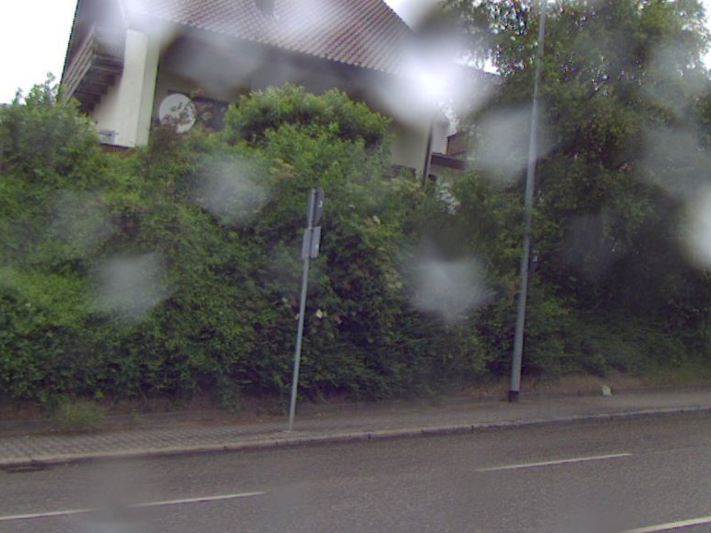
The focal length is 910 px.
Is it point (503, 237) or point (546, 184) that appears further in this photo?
point (546, 184)

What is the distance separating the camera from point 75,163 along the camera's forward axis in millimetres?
15248

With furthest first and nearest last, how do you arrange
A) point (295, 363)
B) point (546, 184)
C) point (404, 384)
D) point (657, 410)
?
point (546, 184) > point (657, 410) > point (404, 384) > point (295, 363)

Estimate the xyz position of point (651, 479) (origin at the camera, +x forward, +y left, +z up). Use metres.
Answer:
(9.80, -3.17, -2.19)

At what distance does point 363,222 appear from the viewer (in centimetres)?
1522

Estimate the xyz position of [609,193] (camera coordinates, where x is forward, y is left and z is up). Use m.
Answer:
(19.71, -5.32, 1.45)

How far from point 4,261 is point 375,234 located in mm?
6046

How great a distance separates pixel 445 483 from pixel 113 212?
22.8ft

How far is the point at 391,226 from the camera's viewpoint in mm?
15655

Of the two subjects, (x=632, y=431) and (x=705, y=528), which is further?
(x=632, y=431)

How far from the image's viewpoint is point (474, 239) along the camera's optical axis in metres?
18.2

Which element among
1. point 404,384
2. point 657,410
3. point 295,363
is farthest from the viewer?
point 657,410

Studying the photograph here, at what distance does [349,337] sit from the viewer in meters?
16.2

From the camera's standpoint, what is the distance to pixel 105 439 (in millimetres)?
11546

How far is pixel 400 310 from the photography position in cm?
1671

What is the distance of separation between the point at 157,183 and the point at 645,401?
1078 centimetres

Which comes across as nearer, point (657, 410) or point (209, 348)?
point (209, 348)

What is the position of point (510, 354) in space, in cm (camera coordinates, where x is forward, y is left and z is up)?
(1858, -313, -173)

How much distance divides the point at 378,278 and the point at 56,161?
583 cm

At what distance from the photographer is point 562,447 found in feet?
40.1

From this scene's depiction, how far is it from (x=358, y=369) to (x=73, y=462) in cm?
655

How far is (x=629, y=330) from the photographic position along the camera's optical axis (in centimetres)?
2234

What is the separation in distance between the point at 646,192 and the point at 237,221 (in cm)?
859
